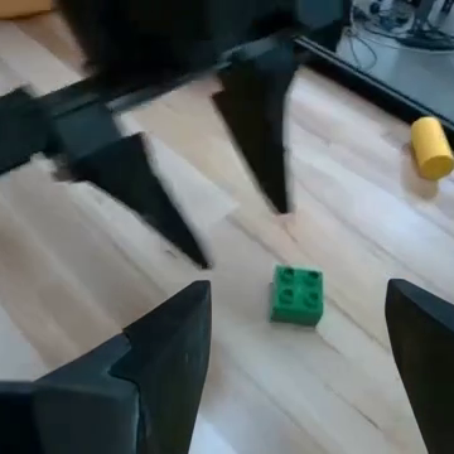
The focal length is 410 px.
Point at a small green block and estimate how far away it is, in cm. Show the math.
Location: (298, 283)
Opposite edges: (293, 323), (301, 268)
Span in the image = sqrt((301 - 293)^2 + (323 - 268)^2) = 56 px
Real span ≈ 3.6 cm
Distance from the camera = focal length * real span / span in the image = 410 * 3.6 / 56 = 26.4 cm
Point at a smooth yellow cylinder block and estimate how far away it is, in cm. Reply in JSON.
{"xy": [430, 143], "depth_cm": 38.3}
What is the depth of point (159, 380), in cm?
6.9
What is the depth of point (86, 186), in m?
0.318
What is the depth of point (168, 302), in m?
0.091
